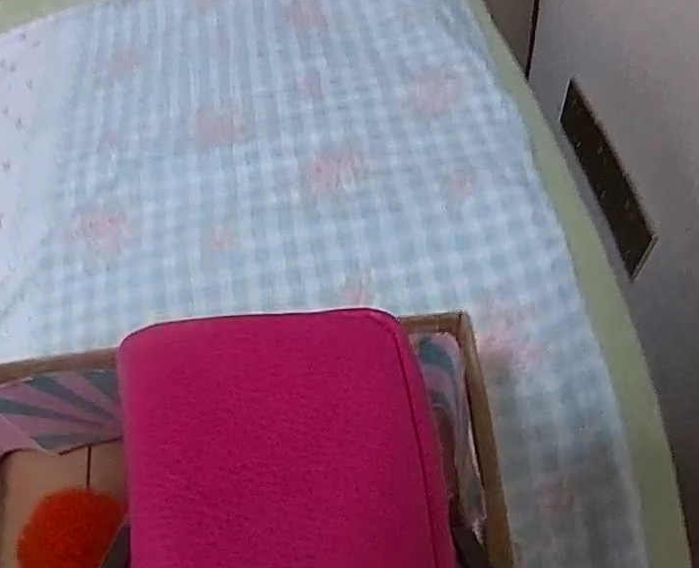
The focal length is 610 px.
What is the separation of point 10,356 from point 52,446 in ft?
0.299

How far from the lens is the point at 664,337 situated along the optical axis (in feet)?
1.778

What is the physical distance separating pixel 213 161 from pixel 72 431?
0.210 m

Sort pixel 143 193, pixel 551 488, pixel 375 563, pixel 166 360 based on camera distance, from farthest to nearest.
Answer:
pixel 143 193
pixel 551 488
pixel 166 360
pixel 375 563

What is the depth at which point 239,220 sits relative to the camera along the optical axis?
1.266ft

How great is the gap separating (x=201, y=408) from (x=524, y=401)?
0.238m

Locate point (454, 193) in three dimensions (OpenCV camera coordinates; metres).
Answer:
(0.066, -0.058, 0.378)

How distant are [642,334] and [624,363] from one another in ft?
1.042

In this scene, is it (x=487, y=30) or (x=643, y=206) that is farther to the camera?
(x=643, y=206)

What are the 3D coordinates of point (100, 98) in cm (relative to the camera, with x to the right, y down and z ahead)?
(-20.6, -16.5, 47.2)

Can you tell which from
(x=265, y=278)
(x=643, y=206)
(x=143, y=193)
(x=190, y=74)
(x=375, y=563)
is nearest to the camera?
(x=375, y=563)

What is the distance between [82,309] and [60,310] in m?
0.018

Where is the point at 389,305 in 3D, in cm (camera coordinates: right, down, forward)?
(2.3, 1.2, 34.4)

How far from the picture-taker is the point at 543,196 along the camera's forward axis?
0.369 metres

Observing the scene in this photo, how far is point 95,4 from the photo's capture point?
55.1cm

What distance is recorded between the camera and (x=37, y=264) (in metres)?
0.393

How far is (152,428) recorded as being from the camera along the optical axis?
10.1 cm

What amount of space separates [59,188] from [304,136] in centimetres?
19.0

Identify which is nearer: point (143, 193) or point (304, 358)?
point (304, 358)

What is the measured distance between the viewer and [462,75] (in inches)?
17.06

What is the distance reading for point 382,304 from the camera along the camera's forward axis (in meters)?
0.346

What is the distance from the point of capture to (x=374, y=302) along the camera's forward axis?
347mm

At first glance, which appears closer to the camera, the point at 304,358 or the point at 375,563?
the point at 375,563
